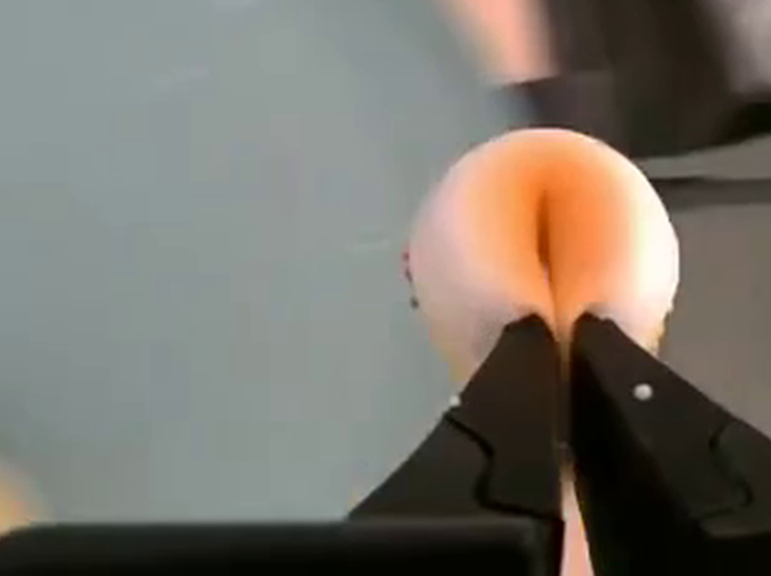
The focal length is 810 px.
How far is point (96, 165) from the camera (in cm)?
15.3
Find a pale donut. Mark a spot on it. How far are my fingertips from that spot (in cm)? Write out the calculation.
Where the fingertips would meet: at (550, 342), depth ≈ 11.0 cm
Pale donut: at (545, 240), depth ≈ 11.3 cm
Ahead = object depth - fingertip depth = 11.3 - 11.0 = 0.3 cm
Right of the fingertips ≈ 0.0 cm
Down from the fingertips ≈ -1.4 cm
Distance = sqrt(ahead^2 + right^2 + down^2) = sqrt(0.3^2 + 0.0^2 + (-1.4)^2) = 1.4 cm
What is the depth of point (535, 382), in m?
0.084
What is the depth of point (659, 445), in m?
0.069
